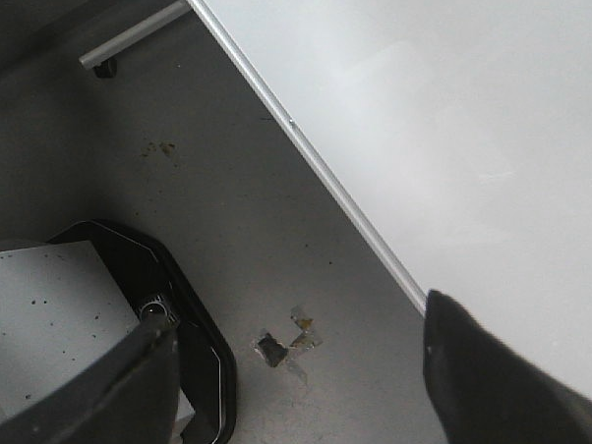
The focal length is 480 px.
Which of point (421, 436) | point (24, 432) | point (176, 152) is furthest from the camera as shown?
point (176, 152)

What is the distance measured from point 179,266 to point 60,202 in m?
0.312

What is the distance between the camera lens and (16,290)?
65.6cm

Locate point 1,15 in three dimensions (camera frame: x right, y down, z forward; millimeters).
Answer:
(-634, -445, 1042)

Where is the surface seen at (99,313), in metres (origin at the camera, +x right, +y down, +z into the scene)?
(-0.315, 0.147, 0.784)

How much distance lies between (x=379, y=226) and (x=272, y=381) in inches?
28.03

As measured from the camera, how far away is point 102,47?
43.79 inches

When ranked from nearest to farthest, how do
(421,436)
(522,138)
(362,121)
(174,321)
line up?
1. (522,138)
2. (362,121)
3. (174,321)
4. (421,436)

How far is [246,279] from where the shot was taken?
1093mm

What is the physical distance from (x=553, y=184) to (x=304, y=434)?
872mm

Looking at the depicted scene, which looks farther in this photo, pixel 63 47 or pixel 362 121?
pixel 63 47

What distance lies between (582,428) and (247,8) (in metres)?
0.447

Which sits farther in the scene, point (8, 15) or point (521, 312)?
point (8, 15)

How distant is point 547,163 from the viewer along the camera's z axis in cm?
30.6

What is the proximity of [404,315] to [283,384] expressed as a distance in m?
0.305

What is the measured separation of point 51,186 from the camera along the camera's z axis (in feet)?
3.674

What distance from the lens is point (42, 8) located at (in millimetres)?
1081

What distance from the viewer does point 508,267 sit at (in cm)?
35.5

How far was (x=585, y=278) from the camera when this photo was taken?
0.318m

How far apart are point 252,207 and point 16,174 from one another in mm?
546

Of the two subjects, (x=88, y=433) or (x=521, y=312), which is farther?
(x=521, y=312)

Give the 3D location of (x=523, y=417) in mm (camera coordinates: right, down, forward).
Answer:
(33, 28, 71)

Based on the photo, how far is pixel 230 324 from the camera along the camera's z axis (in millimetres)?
1071
